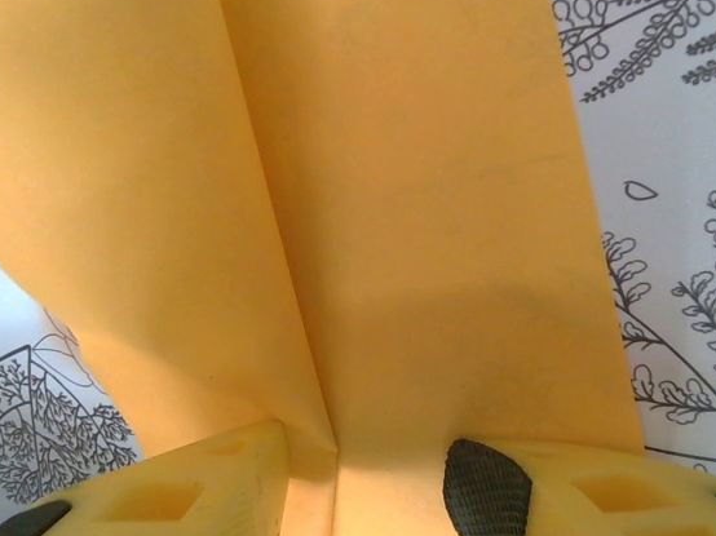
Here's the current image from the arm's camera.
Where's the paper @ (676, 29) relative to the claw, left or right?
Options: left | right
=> right
